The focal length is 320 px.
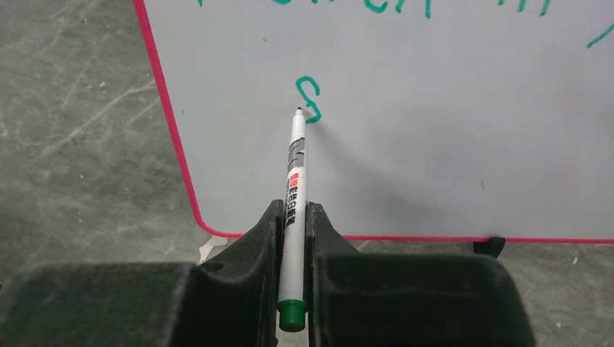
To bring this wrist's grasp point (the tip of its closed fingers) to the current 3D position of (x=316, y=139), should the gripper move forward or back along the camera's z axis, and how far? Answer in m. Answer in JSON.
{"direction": "forward", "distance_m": 0.074}

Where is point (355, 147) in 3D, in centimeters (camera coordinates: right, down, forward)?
(3.1, -1.8, 22.8)

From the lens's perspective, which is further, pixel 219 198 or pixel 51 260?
pixel 51 260

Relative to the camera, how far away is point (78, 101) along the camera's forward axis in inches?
13.10

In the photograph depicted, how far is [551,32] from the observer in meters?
0.177

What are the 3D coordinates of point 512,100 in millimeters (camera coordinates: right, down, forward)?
(131, -47, 204)

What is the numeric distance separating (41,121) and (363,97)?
0.340 m

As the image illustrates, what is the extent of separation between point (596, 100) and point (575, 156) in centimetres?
4.8

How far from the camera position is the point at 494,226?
0.282 meters

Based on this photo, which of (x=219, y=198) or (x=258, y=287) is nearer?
(x=258, y=287)

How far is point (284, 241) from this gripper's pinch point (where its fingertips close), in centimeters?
3.4

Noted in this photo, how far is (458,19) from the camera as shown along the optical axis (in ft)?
0.568

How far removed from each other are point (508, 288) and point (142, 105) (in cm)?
37.5

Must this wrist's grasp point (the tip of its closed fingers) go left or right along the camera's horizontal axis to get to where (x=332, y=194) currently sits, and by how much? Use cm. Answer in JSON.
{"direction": "right", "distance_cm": 2.2}

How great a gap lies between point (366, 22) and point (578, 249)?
1.089 feet

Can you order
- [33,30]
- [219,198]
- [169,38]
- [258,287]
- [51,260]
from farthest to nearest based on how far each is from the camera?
[33,30] → [51,260] → [219,198] → [169,38] → [258,287]

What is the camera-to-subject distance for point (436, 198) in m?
0.261

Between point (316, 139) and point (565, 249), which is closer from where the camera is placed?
point (316, 139)

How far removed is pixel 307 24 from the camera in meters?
0.175

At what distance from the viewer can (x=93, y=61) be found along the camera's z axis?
34.4 cm

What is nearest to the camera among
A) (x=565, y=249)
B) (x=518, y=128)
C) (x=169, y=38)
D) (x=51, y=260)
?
(x=169, y=38)

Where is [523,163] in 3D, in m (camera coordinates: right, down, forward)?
(0.160, -0.006, 0.238)

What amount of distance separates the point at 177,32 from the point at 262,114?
0.068 meters

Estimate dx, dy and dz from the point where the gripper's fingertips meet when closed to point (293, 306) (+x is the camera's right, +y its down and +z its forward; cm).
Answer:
(0.0, 2.1, -5.7)

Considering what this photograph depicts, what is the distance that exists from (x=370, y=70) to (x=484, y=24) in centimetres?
6.7

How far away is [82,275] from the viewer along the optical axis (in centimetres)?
3.3

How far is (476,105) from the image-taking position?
0.207 metres
